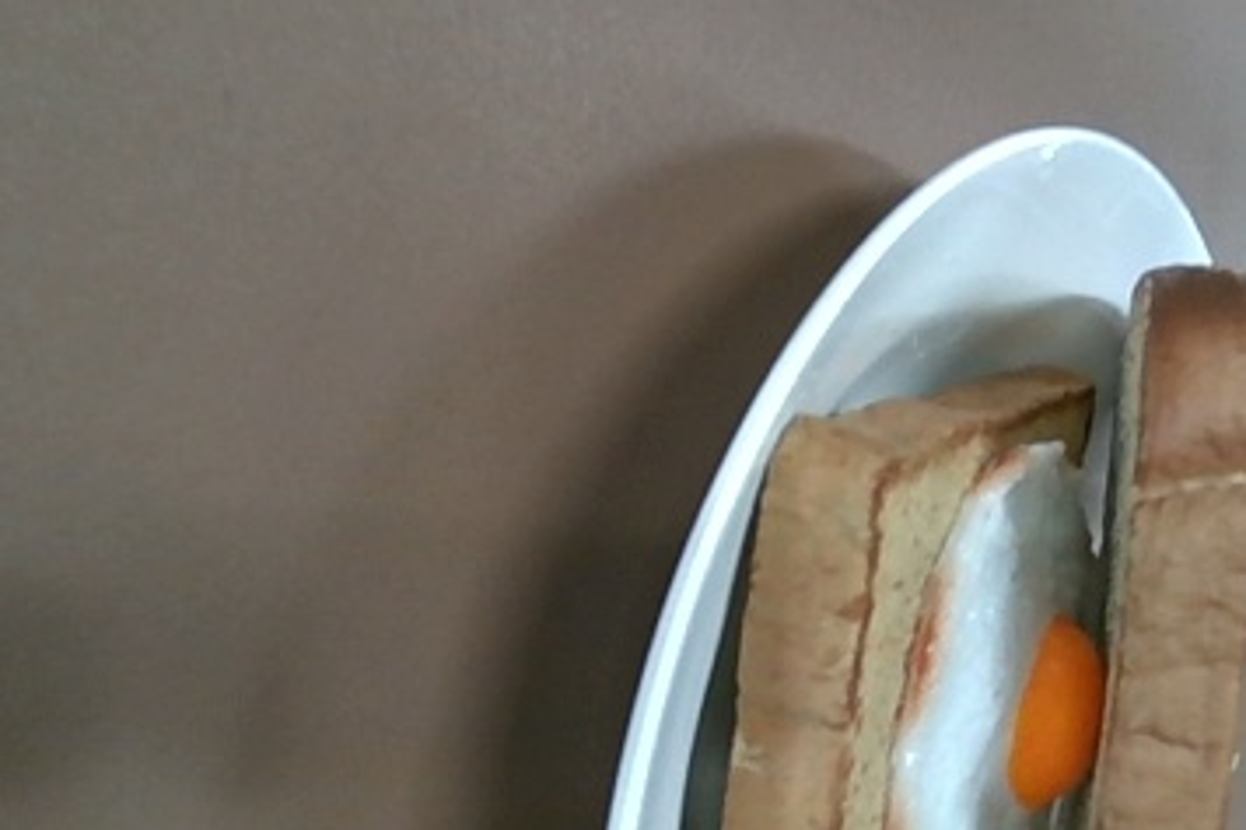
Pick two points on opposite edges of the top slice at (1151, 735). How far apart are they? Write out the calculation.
Physical size: about 1.9 cm
Edge pixels: (1104, 729), (1236, 746)
Size in the image = sqrt((1236 - 1104)^2 + (746 - 729)^2) = 133 px
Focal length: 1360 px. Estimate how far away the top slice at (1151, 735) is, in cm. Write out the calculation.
Distance from the camera = focal length * physical size / size in the image = 1360 * 1.9 / 133 = 19.4 cm
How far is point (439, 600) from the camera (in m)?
0.172
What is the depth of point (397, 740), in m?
0.169
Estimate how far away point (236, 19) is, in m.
0.141
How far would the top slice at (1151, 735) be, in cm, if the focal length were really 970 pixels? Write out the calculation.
Distance from the camera = focal length * physical size / size in the image = 970 * 1.9 / 133 = 13.9 cm
